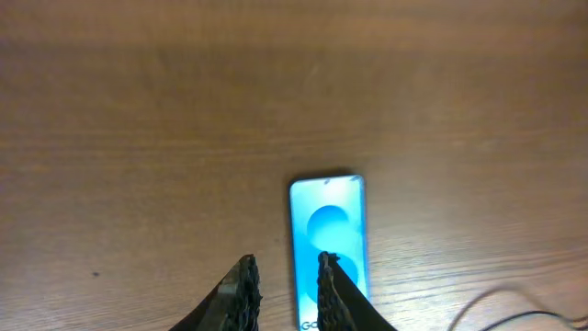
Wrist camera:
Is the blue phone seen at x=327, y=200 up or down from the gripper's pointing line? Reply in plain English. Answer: Move the gripper down.
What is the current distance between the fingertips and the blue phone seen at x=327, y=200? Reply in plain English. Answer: It measures 19.3 cm.
